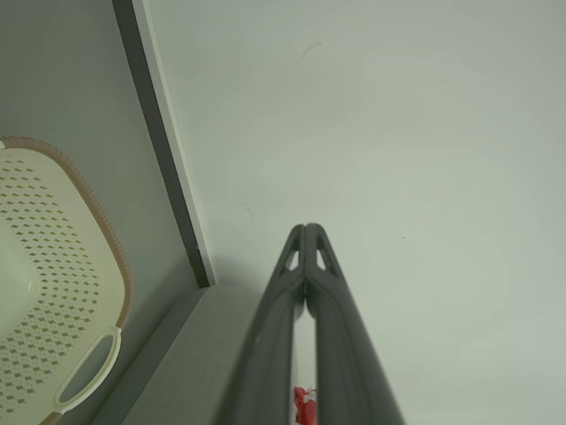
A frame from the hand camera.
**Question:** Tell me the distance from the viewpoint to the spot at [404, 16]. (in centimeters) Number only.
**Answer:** 29.1

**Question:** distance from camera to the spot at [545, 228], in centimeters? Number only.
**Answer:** 34.2

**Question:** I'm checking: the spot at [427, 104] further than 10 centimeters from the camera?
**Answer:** Yes.

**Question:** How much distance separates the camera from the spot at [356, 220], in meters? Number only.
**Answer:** 0.412

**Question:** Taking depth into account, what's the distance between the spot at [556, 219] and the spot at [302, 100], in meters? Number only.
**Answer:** 0.358

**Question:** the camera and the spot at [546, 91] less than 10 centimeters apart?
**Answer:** No.

